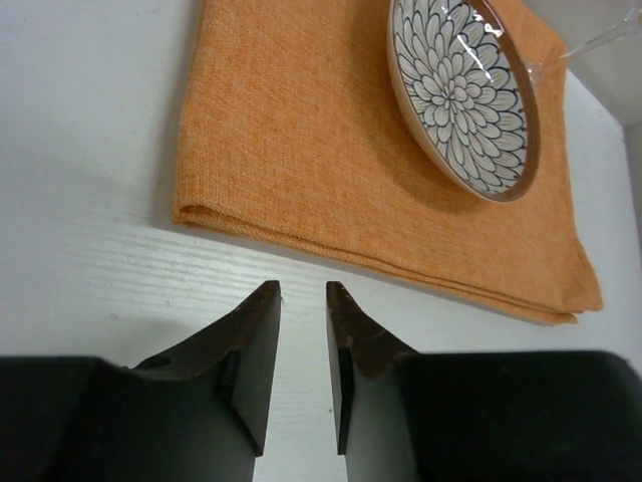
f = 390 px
Moving the cloth at column 299, row 156 over to the plate at column 462, row 87 requires a horizontal shift in the frame to the right.
Camera depth of the plate at column 462, row 87 relative to the cloth at column 299, row 156: farther.
